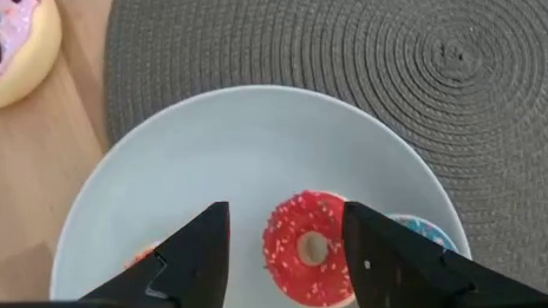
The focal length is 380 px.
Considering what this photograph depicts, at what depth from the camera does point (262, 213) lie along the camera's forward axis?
196 millimetres

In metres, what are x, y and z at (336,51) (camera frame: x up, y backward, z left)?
(0.056, -0.211, -0.033)

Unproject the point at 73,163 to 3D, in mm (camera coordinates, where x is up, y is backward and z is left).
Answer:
(-5, -201, 107)

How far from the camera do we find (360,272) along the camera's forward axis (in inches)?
3.87

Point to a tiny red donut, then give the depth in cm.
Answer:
(307, 247), 15.8 cm

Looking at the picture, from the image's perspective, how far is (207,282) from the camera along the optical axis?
7.4 cm

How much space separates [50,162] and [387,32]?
0.642 ft

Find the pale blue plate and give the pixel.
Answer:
(235, 149)

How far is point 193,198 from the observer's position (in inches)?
7.73

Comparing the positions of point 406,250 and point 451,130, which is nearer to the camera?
point 406,250

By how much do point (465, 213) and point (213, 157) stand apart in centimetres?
13.2

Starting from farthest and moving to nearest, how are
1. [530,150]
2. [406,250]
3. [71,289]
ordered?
[530,150] → [71,289] → [406,250]

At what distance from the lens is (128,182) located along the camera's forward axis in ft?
0.610

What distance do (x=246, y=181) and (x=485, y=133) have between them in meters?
0.128

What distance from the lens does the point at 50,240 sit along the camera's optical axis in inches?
7.67

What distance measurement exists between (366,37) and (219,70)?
0.082 meters

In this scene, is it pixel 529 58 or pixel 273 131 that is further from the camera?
pixel 529 58

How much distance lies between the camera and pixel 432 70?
21.0cm

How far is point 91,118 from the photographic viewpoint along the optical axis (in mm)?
204
